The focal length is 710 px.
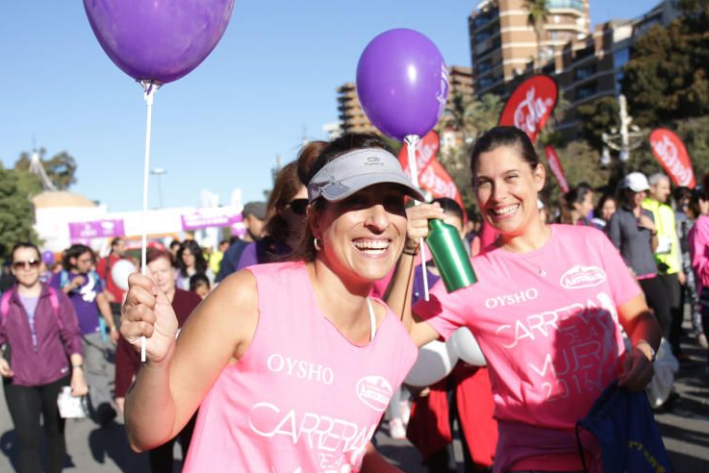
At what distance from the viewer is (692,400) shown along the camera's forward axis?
6500 millimetres

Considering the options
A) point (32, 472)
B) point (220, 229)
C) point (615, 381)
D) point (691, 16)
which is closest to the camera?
point (615, 381)

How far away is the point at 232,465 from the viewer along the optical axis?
1.90 meters

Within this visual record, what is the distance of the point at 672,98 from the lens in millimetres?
39310

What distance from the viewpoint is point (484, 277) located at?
260cm

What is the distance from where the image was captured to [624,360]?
7.66ft

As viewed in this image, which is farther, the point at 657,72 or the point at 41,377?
the point at 657,72

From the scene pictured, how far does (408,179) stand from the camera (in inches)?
80.8

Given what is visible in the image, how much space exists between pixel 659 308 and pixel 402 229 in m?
6.00

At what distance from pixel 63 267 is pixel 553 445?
378 inches

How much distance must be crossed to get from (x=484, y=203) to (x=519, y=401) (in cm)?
73

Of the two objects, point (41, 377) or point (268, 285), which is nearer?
point (268, 285)

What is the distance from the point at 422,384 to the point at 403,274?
1215 mm

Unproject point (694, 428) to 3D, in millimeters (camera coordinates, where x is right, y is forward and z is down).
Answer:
(2783, 5699, 1574)

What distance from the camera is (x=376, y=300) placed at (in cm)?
234

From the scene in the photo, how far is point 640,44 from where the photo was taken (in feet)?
135

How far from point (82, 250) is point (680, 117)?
38017 millimetres

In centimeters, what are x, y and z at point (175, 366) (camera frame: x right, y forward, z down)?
(-44, 181, 32)

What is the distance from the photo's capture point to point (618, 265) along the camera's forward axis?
258 centimetres

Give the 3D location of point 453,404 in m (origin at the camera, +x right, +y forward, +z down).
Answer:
(0.60, 4.31, 1.02)

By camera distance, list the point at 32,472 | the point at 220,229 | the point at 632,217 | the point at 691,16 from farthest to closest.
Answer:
the point at 691,16, the point at 220,229, the point at 632,217, the point at 32,472

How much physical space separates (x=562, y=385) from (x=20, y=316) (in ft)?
14.9

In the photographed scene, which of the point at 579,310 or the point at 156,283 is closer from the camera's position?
the point at 156,283
